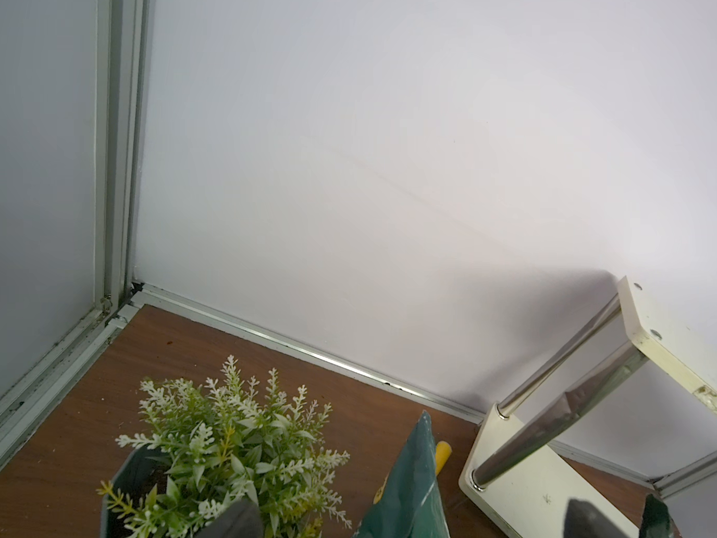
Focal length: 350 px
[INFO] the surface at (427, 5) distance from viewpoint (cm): 33.5
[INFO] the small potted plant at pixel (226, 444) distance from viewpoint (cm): 22.8
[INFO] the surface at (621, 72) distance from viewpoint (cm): 33.2
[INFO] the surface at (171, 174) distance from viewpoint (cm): 45.7
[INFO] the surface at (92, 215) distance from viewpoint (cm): 44.2
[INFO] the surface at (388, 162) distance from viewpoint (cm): 41.2
